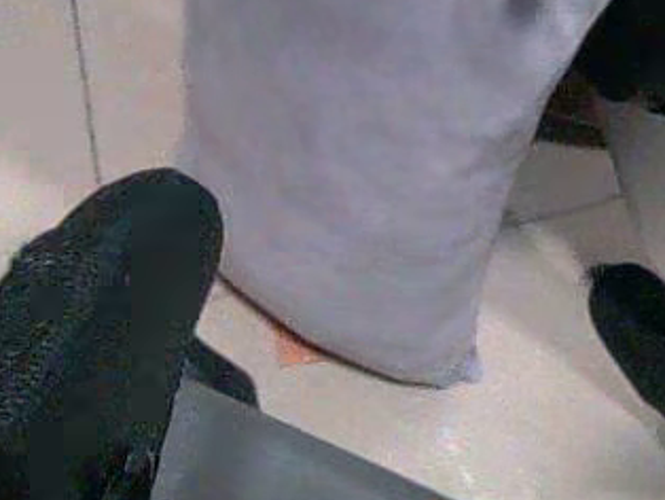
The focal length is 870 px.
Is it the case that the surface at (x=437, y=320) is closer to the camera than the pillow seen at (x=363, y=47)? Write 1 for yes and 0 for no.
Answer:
0
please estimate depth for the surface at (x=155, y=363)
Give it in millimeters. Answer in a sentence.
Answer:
From the look of it, the surface at (x=155, y=363) is 85 millimetres from the camera.
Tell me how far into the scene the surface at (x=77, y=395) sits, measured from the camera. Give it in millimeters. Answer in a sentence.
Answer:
Relative to the camera, the surface at (x=77, y=395) sits at a depth of 70 millimetres.
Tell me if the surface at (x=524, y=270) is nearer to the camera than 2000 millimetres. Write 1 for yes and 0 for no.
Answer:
1
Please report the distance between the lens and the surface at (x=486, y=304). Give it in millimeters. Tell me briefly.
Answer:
The surface at (x=486, y=304) sits 687 millimetres from the camera.
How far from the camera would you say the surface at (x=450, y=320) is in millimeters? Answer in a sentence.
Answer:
From the viewpoint of this photo, the surface at (x=450, y=320) is 603 millimetres away.
